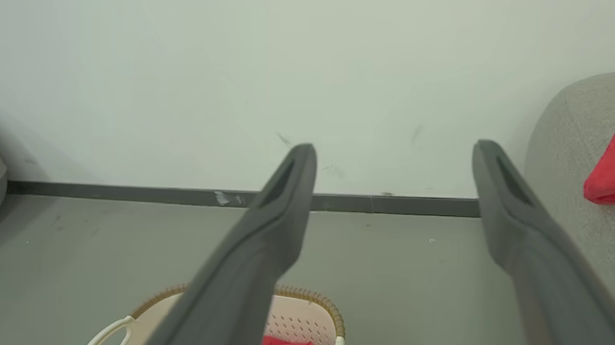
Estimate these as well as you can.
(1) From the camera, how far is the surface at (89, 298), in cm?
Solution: 83.5
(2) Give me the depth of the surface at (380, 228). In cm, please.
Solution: 79.8
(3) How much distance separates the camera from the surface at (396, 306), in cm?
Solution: 65.0
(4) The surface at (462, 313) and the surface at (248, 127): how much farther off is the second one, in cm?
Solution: 19.7
